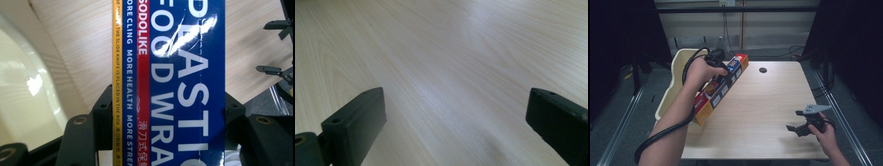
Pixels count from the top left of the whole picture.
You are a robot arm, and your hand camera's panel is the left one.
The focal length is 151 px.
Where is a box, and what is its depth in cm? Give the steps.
Pixel: (169, 83)
Opposite edges: (112, 83), (225, 83)
Apparent size = 225 − 112 = 113 px
Actual size ≈ 5.5 cm
Distance = focal length × actual size / apparent size = 151 × 5.5 / 113 = 7.3 cm
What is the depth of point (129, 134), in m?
0.073
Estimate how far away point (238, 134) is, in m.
0.075
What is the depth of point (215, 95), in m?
0.074
